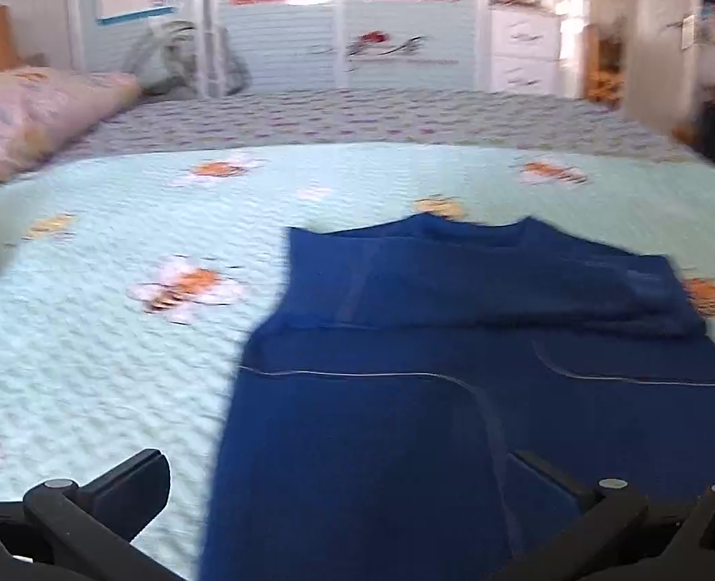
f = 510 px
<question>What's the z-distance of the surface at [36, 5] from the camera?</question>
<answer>1.756 meters.</answer>
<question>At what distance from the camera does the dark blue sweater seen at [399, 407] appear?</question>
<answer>0.347 meters.</answer>
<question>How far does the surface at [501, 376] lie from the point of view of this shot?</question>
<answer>0.375 meters.</answer>
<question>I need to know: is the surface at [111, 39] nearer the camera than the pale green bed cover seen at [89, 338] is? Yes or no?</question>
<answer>No.</answer>
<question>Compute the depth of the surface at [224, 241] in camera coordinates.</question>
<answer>0.599 meters.</answer>
